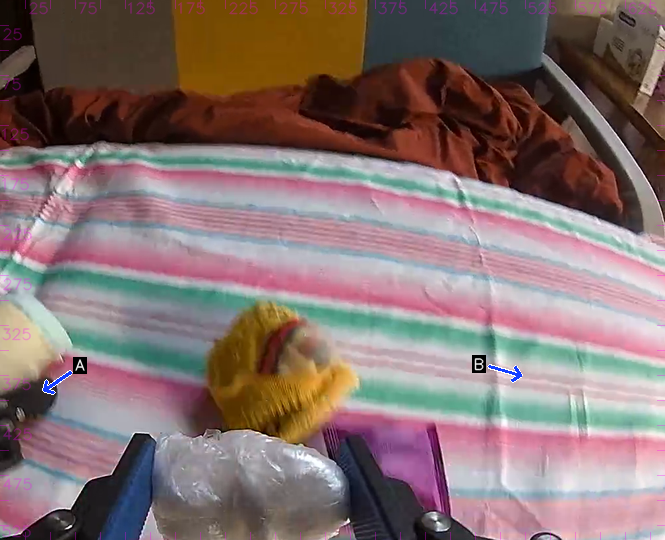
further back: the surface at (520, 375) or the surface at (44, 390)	The surface at (520, 375)
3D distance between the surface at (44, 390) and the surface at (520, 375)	28.5 cm
